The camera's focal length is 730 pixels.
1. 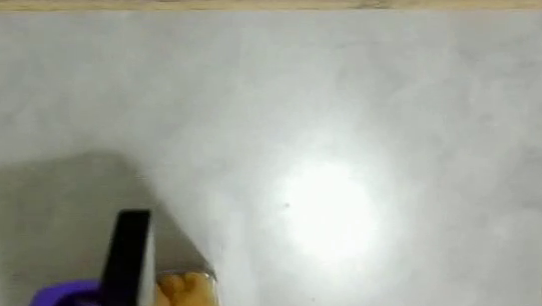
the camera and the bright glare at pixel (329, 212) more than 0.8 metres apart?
nope
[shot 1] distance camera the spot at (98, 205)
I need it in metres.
0.500
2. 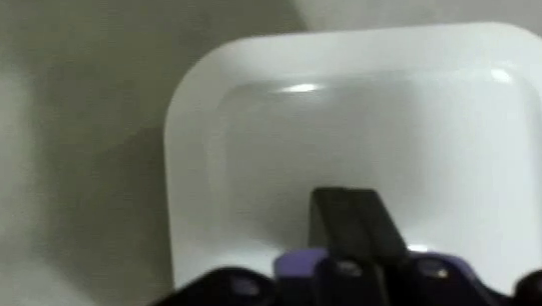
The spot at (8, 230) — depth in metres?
0.321
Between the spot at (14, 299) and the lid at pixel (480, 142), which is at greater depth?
spot at (14, 299)
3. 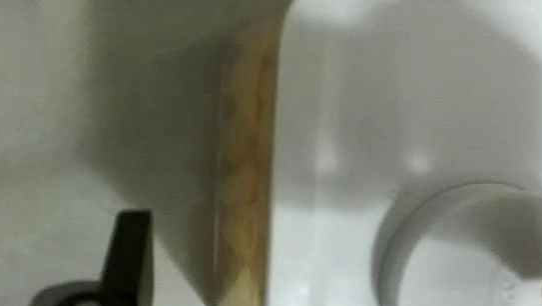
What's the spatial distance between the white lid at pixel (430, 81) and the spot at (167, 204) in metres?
0.179
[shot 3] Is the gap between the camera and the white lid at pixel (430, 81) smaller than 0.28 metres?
yep
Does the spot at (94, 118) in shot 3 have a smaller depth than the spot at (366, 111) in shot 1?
yep
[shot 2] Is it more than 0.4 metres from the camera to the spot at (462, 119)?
nope
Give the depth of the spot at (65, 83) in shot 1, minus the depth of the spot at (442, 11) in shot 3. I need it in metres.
0.289
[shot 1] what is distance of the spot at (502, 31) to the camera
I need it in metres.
0.496
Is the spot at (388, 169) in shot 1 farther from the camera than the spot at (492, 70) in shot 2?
yep
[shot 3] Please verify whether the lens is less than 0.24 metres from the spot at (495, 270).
yep
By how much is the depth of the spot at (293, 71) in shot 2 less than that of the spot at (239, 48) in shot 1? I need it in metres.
0.288
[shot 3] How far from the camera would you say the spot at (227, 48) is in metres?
0.326
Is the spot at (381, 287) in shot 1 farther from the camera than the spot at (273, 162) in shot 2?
yep
